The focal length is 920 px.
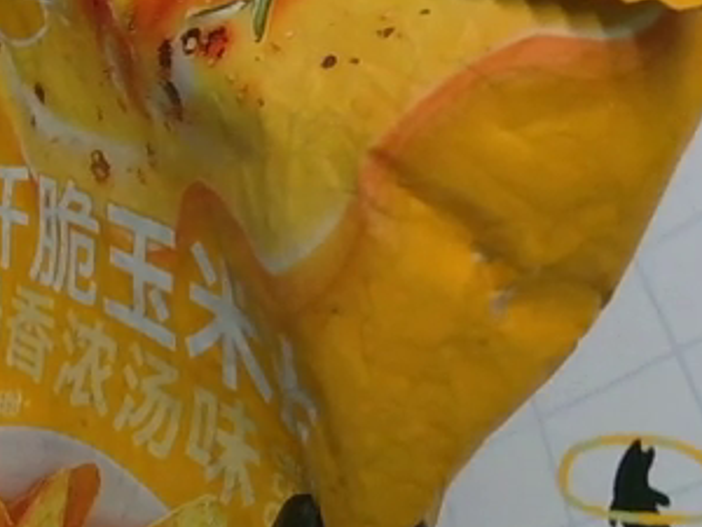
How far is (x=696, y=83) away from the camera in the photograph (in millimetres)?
72

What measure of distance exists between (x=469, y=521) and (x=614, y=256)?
55.1 centimetres

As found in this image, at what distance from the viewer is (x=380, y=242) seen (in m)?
0.079

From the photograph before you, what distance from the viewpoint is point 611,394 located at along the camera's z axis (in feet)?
1.860

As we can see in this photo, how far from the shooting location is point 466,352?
81 millimetres

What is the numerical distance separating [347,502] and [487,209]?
29mm

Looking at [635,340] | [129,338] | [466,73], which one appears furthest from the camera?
[635,340]

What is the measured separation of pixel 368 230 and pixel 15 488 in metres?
0.077

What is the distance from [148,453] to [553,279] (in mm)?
58

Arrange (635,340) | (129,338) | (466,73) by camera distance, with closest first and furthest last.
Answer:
(466,73) → (129,338) → (635,340)

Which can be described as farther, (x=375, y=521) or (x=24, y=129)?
(x=24, y=129)

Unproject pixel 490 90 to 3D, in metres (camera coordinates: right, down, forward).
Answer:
(0.011, -0.014, 0.075)

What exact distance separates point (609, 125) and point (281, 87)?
2.9 cm

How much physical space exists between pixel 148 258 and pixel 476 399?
0.047 m

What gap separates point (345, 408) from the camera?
8.2 cm

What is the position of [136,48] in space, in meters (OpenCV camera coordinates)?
(-0.023, -0.023, 0.096)

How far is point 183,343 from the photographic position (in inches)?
4.25

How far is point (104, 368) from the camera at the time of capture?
11.8 cm

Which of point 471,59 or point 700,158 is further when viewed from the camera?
point 700,158

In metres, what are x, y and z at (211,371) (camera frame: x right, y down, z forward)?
(-0.016, 0.012, 0.105)

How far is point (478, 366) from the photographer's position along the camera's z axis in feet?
0.268

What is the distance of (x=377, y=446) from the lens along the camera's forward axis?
0.082 m
